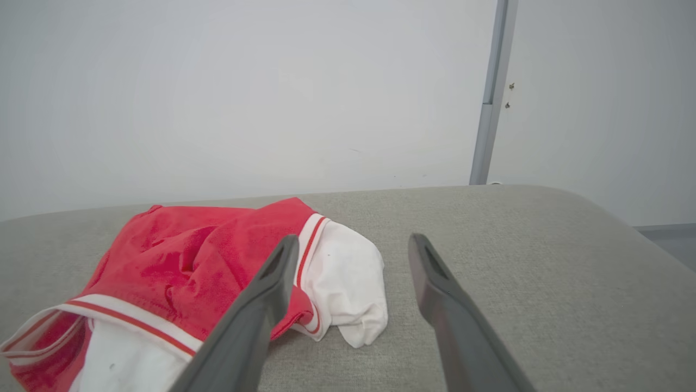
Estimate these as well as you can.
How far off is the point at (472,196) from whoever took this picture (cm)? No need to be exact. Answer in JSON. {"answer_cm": 39}
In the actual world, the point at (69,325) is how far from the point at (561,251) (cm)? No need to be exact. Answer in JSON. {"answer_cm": 42}
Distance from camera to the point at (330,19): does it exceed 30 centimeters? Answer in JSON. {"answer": true}
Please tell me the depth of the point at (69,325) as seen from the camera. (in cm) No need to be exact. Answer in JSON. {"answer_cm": 17}
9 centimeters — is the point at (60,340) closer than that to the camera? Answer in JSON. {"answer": false}
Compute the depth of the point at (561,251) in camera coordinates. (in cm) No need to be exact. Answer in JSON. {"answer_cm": 27}
